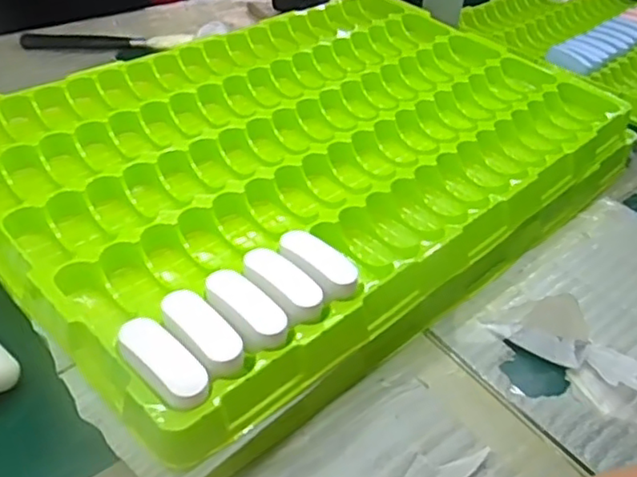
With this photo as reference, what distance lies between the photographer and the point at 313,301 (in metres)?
0.40

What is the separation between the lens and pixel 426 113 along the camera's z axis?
24.85 inches

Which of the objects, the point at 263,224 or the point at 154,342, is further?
the point at 263,224

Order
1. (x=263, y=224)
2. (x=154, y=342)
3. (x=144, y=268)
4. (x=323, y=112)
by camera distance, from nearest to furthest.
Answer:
1. (x=154, y=342)
2. (x=144, y=268)
3. (x=263, y=224)
4. (x=323, y=112)

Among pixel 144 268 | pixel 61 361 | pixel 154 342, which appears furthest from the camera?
pixel 144 268

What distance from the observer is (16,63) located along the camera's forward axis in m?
0.77

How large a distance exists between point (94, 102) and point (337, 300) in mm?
351

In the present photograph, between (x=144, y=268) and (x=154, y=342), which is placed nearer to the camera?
(x=154, y=342)

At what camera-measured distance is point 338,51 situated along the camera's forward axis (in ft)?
2.37

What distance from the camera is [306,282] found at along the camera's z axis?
0.41 m

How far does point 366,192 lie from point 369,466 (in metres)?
0.22

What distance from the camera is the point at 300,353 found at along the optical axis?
1.258ft

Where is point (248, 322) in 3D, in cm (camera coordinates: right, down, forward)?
(-4.2, 5.1, 38.0)

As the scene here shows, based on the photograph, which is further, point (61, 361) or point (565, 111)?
point (565, 111)

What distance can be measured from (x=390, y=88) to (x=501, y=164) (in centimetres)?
16.4

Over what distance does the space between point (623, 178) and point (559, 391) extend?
312 mm

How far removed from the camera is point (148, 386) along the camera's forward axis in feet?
1.15

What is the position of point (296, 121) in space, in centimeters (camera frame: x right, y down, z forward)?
(-2.1, -11.6, 61.1)

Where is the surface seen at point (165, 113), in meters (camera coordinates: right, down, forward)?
(-0.145, -0.119, 0.594)

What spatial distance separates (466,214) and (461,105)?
0.669 feet

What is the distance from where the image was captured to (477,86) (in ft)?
2.24

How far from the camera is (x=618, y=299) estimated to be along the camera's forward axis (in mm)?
515

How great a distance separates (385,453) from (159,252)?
0.687 feet
